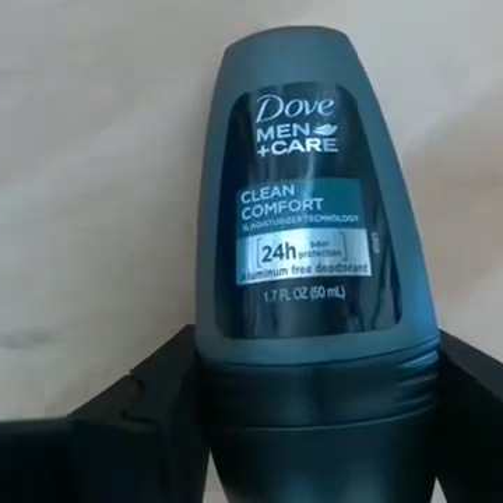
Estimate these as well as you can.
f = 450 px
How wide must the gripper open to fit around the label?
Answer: It's about 2.9cm across.
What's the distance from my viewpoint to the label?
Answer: It's roughly 7.4cm from the lens.
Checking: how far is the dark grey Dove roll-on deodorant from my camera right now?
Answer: About 7.8cm from the camera.
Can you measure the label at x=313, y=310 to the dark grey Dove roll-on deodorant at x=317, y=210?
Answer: It comes to 1.7cm.
